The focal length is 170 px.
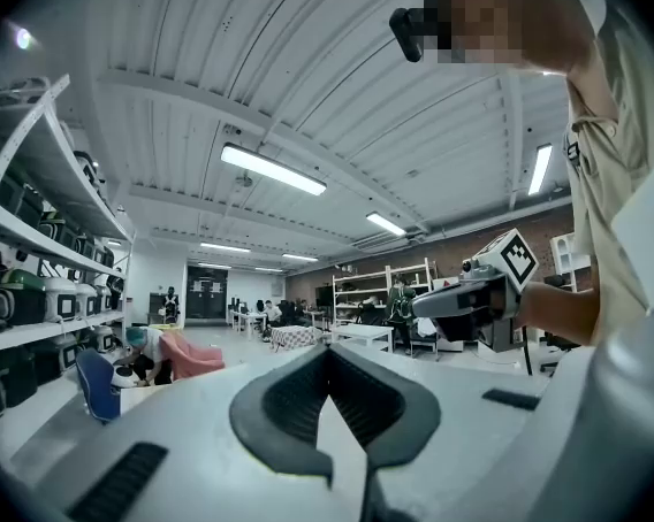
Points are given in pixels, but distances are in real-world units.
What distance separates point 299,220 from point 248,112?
252.0 centimetres

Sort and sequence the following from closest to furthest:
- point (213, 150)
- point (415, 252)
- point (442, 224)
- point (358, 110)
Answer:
point (358, 110)
point (213, 150)
point (442, 224)
point (415, 252)

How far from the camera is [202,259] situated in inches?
196.41

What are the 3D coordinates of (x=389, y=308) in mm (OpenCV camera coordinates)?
(1339, 1022, 3531)

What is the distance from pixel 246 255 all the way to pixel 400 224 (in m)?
4.655

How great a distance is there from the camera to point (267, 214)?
10.850 ft

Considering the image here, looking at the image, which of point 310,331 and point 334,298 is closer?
point 310,331

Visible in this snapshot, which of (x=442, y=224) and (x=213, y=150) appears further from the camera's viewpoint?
(x=442, y=224)

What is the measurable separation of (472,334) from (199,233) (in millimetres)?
5254

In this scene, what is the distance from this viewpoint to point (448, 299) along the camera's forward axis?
196 millimetres

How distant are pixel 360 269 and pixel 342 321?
174.5 centimetres

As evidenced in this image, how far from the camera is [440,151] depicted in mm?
1713

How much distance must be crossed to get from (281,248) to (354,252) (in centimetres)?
237.3

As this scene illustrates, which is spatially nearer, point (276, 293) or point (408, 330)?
point (408, 330)

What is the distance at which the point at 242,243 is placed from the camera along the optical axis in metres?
4.847

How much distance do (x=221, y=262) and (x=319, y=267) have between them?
3.338 meters

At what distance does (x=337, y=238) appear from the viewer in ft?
14.981

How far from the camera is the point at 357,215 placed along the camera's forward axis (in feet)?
11.491

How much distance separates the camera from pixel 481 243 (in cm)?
319.5

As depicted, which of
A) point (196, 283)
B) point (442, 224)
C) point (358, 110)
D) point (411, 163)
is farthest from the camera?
point (196, 283)

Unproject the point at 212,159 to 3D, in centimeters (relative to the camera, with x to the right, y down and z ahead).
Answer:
(-142.9, -127.8, 174.7)

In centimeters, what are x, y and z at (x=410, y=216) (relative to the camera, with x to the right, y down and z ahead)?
(161.0, -85.4, 311.9)

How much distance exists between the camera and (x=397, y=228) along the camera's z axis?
125.26 inches
